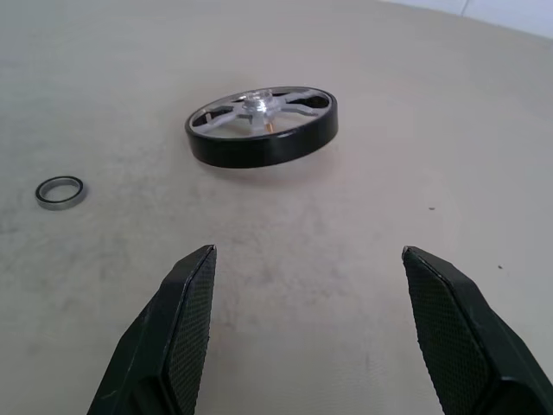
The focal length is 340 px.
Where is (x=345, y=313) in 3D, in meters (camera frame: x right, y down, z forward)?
(0.030, 0.042, 0.134)

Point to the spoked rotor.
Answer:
(261, 127)

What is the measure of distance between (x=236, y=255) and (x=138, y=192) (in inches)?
2.83

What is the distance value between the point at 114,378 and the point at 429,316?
0.07 metres

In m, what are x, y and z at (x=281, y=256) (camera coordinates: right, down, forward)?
(0.005, 0.023, 0.158)

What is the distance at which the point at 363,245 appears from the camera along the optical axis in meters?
0.16

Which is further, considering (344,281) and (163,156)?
(163,156)

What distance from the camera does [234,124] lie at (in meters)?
0.24

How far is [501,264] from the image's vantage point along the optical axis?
153mm

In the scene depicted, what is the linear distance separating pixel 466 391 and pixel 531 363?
0.01 metres

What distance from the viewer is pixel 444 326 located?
0.253 ft

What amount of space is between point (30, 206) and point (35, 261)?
41 millimetres

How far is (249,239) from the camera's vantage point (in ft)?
0.54

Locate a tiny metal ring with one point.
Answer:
(60,191)

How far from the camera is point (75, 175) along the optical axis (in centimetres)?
19.5

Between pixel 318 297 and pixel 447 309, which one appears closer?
pixel 447 309

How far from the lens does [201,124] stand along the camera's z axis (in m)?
0.22

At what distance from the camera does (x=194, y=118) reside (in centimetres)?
21.3

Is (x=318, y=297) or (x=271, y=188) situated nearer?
(x=318, y=297)
